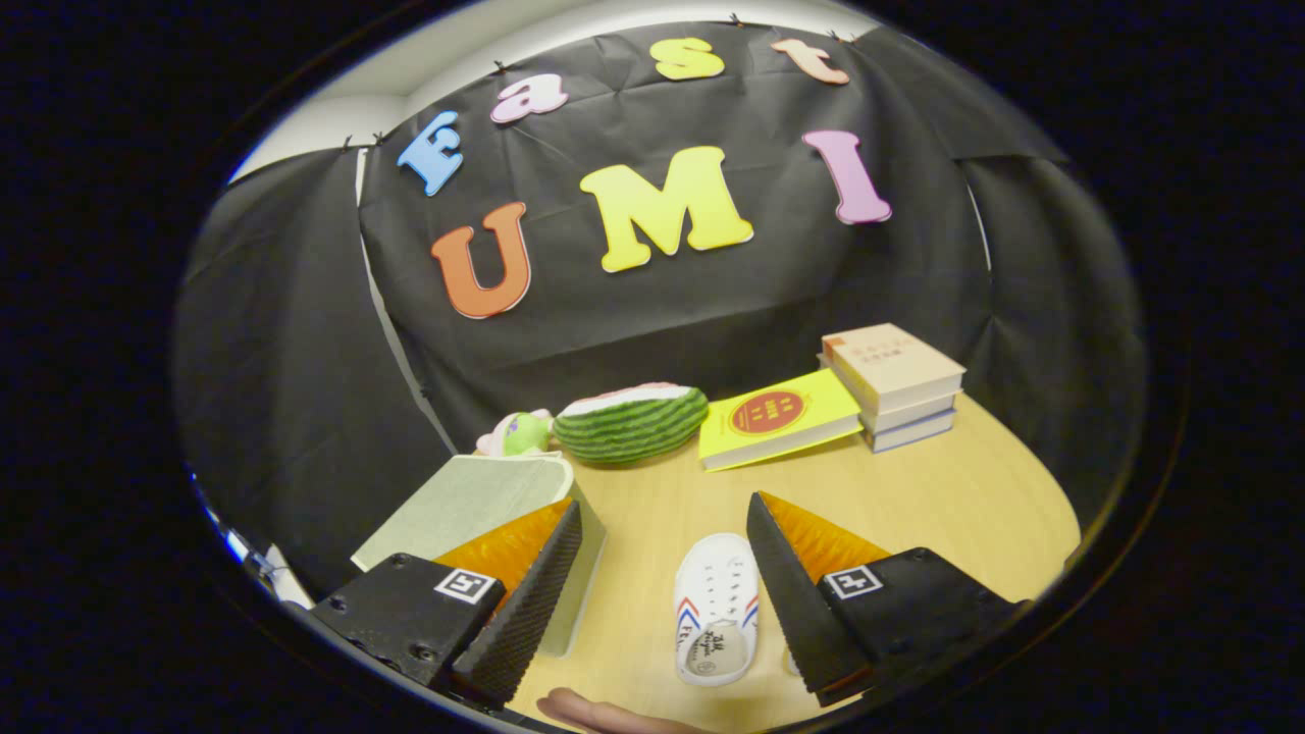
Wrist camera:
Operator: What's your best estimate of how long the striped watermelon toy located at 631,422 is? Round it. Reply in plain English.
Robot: Around 12 inches, longest side.
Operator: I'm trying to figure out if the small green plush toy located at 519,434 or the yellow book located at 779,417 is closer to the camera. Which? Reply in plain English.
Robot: The yellow book is closest.
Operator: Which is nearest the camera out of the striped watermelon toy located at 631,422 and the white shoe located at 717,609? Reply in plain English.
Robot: the white shoe
